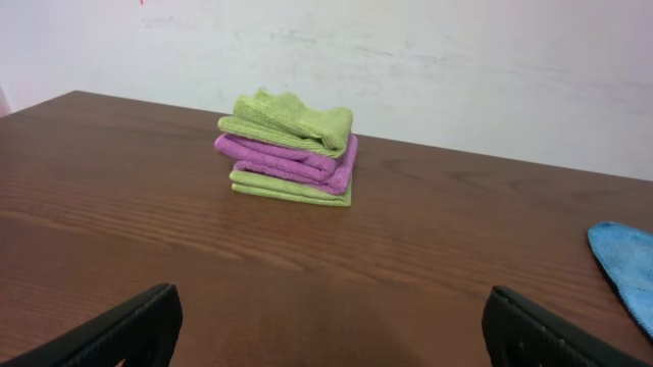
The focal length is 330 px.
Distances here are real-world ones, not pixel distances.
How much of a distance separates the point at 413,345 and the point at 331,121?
27.6 centimetres

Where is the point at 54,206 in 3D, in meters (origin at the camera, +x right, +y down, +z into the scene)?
(-0.304, 0.025, 0.362)

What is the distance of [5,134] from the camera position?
1.582 feet

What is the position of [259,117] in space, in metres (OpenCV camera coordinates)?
(-0.082, -0.078, 0.389)

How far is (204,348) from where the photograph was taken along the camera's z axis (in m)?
0.248

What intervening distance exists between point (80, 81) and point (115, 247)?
0.541 m

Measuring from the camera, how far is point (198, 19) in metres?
0.601

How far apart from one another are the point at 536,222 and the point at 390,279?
0.828 ft

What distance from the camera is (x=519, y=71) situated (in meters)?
0.572

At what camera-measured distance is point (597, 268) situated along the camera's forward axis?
37.9cm

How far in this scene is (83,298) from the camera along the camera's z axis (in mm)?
271

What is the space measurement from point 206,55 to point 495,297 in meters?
0.670

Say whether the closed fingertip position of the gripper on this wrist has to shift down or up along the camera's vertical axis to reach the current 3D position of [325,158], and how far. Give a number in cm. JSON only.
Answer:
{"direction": "up", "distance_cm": 6.4}

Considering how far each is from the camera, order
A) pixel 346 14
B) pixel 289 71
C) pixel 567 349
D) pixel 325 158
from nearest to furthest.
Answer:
1. pixel 567 349
2. pixel 325 158
3. pixel 346 14
4. pixel 289 71

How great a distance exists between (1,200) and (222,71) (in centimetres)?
39.9

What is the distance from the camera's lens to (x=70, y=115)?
0.559 meters

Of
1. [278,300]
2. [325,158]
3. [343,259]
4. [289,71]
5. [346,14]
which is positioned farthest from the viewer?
[289,71]

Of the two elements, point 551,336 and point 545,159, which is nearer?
point 551,336

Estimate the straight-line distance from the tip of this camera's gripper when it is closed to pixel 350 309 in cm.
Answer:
21.3

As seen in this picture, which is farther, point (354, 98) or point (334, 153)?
point (354, 98)

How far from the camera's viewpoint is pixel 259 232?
0.364m

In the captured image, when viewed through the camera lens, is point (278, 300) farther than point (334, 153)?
No

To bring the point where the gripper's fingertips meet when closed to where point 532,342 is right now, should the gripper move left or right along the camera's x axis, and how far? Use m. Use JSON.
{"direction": "right", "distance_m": 0.045}

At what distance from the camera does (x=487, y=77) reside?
58.4 centimetres

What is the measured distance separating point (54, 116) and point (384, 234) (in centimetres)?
57.5

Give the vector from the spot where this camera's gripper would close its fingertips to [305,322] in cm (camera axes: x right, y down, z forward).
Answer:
(-1.9, 8.2, 18.2)

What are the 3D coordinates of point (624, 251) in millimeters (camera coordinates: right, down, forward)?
(368, 84, 408)
